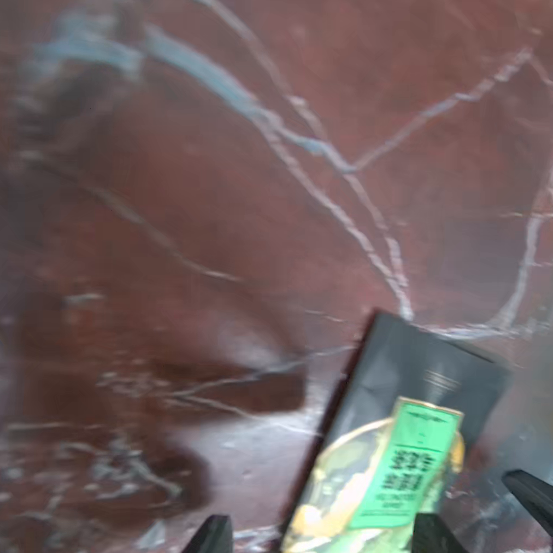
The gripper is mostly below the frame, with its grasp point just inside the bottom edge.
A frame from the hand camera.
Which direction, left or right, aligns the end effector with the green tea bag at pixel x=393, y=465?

Pretty sure it's right.

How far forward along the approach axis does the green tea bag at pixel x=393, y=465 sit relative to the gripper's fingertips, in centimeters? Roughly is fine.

3 cm more.

